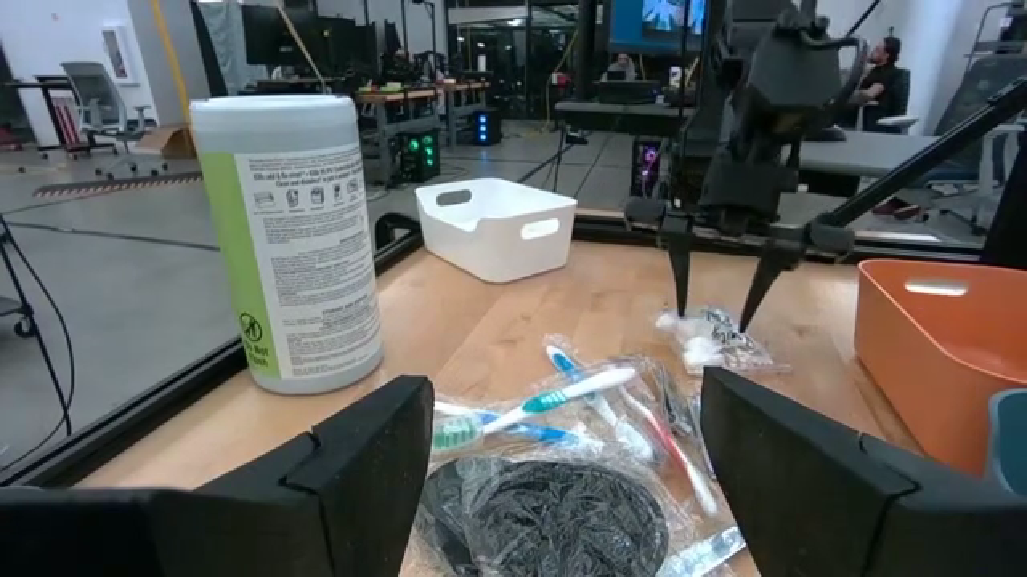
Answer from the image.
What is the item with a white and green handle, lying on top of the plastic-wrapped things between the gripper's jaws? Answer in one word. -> Toothbrush
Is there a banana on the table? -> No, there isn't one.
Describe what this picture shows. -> A robot gripper reaches over a wooden table with plastic-wrapped items, bins and a tall container on it, while another robot arm works across the table in a large workspace.
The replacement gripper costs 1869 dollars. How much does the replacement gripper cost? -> 1869 dollars
